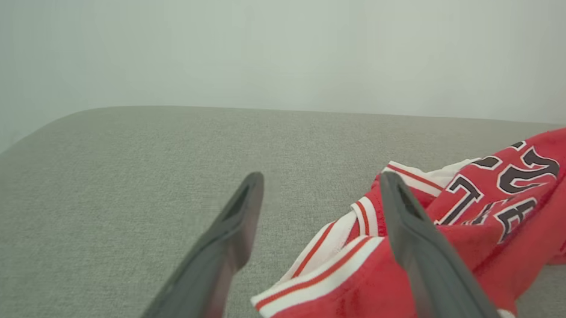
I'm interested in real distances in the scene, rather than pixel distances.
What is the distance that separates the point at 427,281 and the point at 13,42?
761 millimetres

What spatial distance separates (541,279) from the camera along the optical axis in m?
0.198

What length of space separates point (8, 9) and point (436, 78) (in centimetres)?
81.6

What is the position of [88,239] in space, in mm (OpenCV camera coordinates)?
(-142, 59, 229)

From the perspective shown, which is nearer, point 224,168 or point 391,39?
point 224,168

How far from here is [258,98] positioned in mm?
618

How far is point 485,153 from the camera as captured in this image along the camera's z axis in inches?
13.65

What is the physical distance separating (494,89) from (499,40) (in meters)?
0.110

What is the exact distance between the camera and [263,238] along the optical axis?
22.7cm

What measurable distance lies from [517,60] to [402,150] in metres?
0.479

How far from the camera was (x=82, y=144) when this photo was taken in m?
0.354

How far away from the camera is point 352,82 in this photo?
1.970 ft

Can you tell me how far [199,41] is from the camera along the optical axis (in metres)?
0.561

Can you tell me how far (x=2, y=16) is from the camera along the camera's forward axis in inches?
21.24

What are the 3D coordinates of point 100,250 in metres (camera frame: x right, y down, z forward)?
(-0.128, 0.065, 0.222)

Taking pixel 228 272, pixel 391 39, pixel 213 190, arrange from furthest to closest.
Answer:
pixel 391 39
pixel 213 190
pixel 228 272

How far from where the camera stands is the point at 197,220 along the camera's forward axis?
0.243 metres

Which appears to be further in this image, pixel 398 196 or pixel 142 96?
pixel 142 96

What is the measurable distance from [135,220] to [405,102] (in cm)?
56.8

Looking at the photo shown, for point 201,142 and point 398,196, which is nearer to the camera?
point 398,196

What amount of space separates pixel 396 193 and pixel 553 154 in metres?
0.258

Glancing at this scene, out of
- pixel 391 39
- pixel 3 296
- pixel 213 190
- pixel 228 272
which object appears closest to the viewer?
pixel 228 272

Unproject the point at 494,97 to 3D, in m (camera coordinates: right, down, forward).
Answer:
(0.482, -0.142, 0.618)
